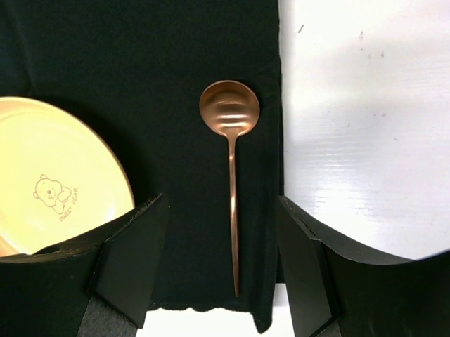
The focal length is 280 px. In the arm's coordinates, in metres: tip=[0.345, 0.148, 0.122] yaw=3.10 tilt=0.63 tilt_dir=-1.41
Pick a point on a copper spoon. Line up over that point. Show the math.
Copper spoon: at (232, 175)
Where the gripper would land: (241, 160)
Gap right in the picture ≈ -0.008 m
Gap up in the picture ≈ -0.013 m
Picture right, in the arm's axes = (cos(yaw), sin(yaw)) = (cos(3.10), sin(3.10)) = (-0.999, 0.042)
Picture up, in the arm's axes = (-sin(yaw), cos(yaw)) = (-0.042, -0.999)
Move = gap right × picture right + gap up × picture up = -0.008 × (-0.999, 0.042) + (-0.013) × (-0.042, -0.999) = (0.009, 0.013) m
New position = tip + move = (0.345, 0.148) + (0.009, 0.013) = (0.354, 0.161) m
Length of the move = √(0.009² + 0.013²) = 0.016 m
Already lined up (within 0.02 m)? 0.016 < 0.02, so yes
